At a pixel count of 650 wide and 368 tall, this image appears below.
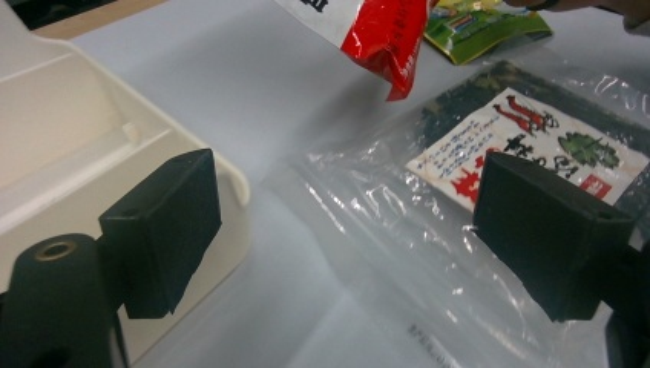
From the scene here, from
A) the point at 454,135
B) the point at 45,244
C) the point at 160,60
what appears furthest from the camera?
the point at 160,60

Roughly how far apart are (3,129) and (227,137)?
134mm

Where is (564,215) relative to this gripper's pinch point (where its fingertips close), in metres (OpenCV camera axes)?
(0.047, 0.011, -0.036)

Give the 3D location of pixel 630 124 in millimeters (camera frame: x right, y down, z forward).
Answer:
(219, -43, 237)

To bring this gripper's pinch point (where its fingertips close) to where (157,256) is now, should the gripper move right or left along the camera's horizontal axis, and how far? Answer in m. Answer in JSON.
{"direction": "left", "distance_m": 0.040}

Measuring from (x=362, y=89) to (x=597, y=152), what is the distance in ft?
0.59

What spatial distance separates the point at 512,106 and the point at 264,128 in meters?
0.19

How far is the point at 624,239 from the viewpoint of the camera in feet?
0.22

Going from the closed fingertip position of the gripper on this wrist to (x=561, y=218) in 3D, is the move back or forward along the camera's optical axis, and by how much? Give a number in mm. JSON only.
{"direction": "back", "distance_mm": 36}

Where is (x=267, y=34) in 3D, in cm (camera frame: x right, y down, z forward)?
(-6.2, -16.2, 35.8)

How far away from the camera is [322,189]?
0.23 metres

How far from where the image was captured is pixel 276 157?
0.25m

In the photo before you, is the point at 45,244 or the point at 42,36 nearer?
the point at 45,244

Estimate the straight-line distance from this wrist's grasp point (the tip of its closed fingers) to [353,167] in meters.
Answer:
0.14

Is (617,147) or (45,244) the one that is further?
(617,147)

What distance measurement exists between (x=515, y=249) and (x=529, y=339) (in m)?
0.12

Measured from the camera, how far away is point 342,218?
21.4cm

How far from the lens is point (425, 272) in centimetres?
19.3

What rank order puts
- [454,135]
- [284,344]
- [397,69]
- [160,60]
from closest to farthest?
[284,344] < [397,69] < [454,135] < [160,60]

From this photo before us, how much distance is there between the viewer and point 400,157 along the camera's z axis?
0.24m

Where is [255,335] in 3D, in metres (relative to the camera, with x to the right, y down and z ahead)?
(-0.036, 0.076, 0.168)

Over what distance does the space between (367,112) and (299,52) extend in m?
0.11

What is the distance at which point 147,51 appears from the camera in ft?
1.10

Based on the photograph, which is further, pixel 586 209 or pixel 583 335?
pixel 583 335

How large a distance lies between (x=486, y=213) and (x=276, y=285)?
0.12m

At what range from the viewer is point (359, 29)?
7.98 inches

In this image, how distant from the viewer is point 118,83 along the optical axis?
20.9cm
